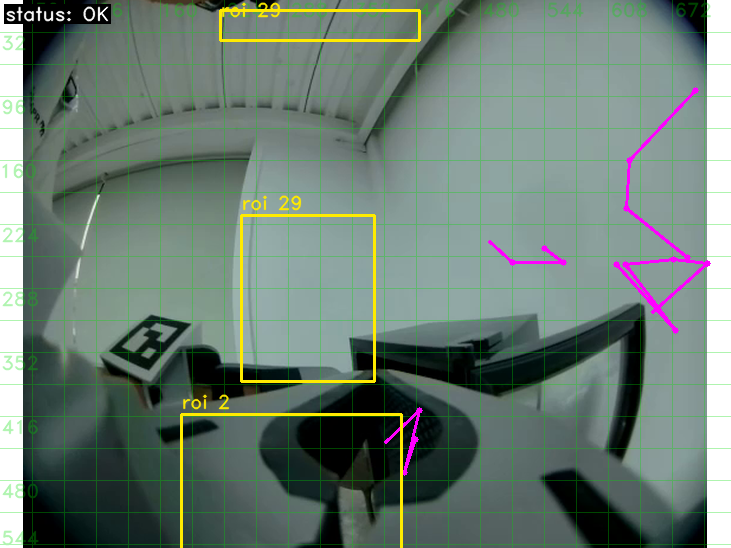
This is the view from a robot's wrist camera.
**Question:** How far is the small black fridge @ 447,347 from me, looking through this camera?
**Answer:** Looks like 7.0 inches.

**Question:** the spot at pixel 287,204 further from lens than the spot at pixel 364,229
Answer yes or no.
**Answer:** no

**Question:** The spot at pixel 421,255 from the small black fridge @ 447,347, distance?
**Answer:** It's about 35.7 inches.

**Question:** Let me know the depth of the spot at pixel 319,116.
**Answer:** It's about 53.2 inches away.

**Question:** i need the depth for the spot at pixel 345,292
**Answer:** About 45.9 inches from the camera.

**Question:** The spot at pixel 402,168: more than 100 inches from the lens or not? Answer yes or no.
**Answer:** no

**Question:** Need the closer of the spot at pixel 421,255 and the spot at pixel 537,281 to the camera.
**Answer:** The spot at pixel 537,281.

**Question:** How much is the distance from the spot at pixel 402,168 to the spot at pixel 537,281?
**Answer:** 44.0 inches

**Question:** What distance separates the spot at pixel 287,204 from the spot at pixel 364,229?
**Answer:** ~23.0 inches

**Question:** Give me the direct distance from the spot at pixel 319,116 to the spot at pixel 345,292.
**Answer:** Somewhere around 64.6 inches.

